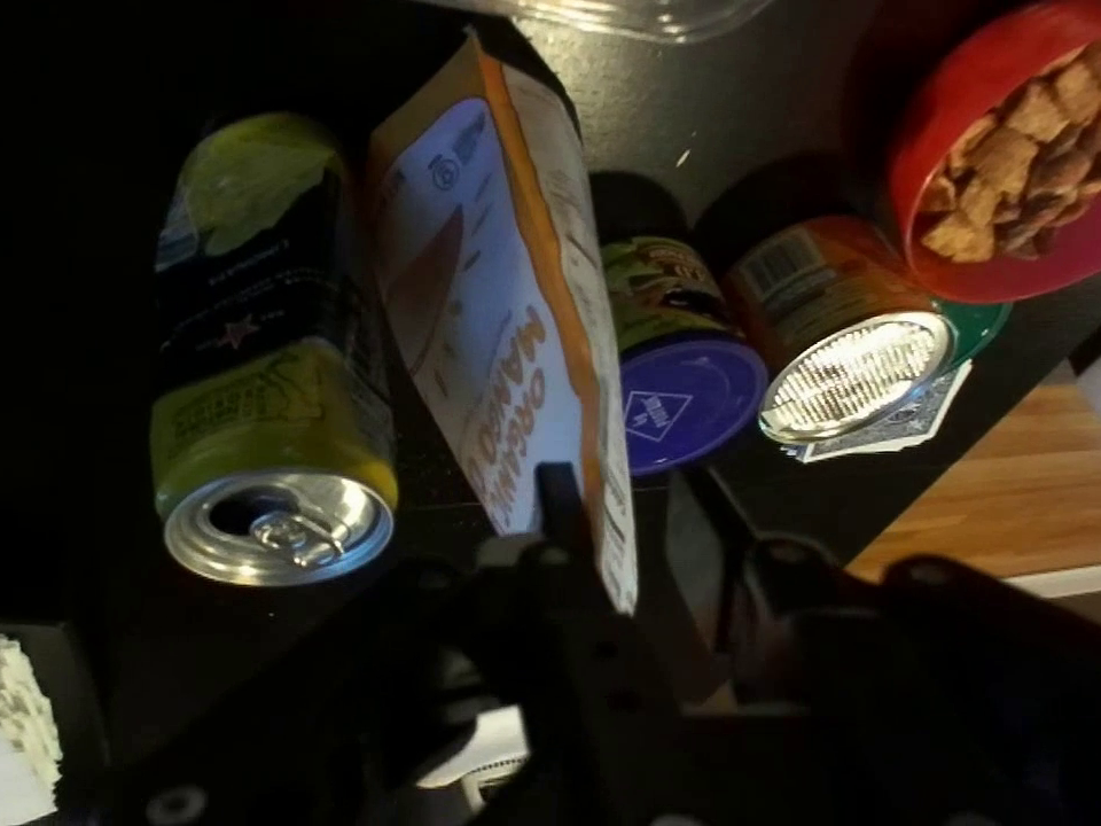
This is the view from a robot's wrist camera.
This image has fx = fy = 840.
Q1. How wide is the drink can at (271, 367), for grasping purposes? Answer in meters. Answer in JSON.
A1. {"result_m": 0.06}

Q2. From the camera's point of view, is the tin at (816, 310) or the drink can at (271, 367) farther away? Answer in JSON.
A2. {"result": "tin"}

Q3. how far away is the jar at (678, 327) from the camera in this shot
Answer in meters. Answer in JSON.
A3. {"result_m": 0.31}

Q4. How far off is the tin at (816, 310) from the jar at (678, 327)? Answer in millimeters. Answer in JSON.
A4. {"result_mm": 66}

